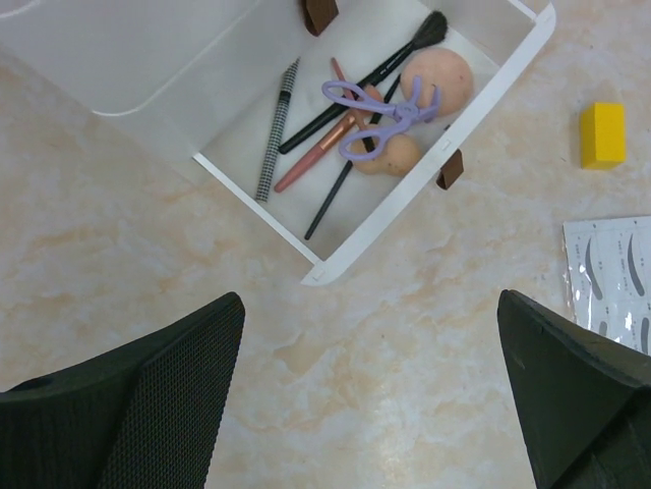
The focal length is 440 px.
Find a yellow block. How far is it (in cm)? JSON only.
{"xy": [604, 116], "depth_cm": 36.1}
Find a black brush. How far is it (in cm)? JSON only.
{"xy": [430, 35], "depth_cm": 36.4}
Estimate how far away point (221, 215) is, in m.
0.368
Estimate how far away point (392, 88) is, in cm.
36.9
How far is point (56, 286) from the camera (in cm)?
35.7
